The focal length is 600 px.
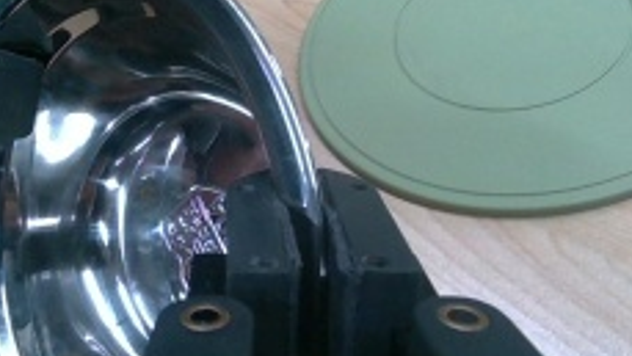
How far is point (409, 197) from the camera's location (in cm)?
20.7

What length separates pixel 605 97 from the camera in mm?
209

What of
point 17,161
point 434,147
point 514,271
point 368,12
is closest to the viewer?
point 17,161

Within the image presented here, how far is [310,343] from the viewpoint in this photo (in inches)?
3.35

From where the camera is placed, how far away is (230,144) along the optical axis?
0.466ft

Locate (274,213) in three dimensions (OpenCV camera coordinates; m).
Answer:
(-0.006, 0.005, 0.088)

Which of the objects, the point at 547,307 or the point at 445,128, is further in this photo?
the point at 445,128

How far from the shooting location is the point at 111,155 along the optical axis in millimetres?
157

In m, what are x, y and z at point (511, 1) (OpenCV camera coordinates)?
(0.075, -0.068, 0.243)

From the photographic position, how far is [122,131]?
0.507ft

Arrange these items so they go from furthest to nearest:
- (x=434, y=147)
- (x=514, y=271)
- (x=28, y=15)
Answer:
(x=434, y=147) → (x=514, y=271) → (x=28, y=15)

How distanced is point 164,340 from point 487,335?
3.5 centimetres

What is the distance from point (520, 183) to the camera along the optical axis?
199mm

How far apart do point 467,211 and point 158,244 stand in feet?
0.328

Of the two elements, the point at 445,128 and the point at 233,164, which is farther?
the point at 445,128

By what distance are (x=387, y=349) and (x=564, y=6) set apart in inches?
7.85

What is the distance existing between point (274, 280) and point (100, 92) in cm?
9.7

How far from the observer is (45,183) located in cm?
16.0

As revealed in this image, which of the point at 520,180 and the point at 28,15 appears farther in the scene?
the point at 520,180

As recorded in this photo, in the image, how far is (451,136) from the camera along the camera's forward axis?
0.704 feet

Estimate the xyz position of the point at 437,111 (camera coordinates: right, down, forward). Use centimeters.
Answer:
(4.3, -2.4, 22.2)

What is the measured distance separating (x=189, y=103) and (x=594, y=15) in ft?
0.533
